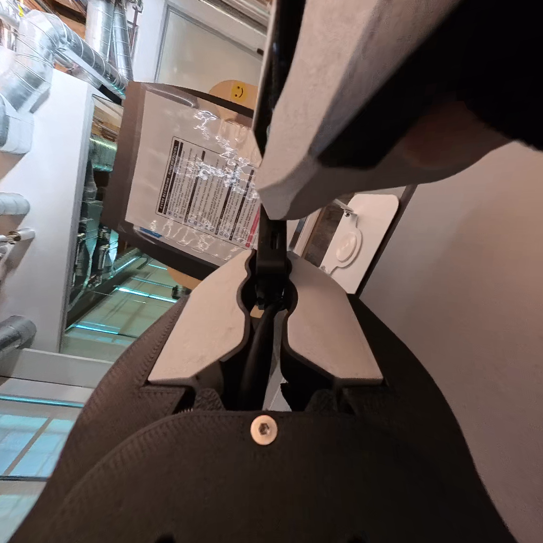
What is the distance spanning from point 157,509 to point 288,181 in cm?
7.0

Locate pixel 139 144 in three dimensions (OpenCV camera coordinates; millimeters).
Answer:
(-214, -206, 370)

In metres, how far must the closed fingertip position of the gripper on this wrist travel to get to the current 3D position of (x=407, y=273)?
0.261

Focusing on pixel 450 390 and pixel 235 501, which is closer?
pixel 235 501

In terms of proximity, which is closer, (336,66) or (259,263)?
(336,66)

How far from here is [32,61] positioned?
5.761ft

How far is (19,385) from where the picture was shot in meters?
2.592

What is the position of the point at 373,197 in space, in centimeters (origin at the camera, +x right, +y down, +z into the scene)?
(19.9, -14.5, 44.5)

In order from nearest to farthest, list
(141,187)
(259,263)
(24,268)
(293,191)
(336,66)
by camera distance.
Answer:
(336,66) → (293,191) → (259,263) → (141,187) → (24,268)

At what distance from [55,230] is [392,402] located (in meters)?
3.249

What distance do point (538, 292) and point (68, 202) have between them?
3.167m

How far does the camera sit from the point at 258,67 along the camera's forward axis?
3311mm

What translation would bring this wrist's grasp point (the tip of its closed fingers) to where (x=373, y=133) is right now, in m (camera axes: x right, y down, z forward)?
(0.017, -0.014, -0.106)

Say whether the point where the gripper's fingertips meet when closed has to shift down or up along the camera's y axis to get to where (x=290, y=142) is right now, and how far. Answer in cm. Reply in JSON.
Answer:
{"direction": "up", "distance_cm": 2.0}

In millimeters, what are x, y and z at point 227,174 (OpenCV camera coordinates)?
(-70, -154, 364)

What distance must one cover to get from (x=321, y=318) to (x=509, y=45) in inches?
2.84

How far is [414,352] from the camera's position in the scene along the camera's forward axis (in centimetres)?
27.8

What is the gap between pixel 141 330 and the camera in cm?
422.2

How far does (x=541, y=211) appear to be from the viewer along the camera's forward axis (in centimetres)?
20.5

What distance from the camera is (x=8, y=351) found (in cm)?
233.9

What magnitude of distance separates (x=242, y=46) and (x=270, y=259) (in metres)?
4.431

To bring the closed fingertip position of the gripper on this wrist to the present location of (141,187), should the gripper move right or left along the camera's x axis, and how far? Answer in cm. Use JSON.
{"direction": "left", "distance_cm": 22.0}

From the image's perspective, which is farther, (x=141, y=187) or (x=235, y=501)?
(x=141, y=187)

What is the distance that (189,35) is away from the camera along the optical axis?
10.036ft

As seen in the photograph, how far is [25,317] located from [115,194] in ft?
10.852

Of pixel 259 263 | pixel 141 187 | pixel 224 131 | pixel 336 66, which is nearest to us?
pixel 336 66

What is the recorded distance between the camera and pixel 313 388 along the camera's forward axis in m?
0.069
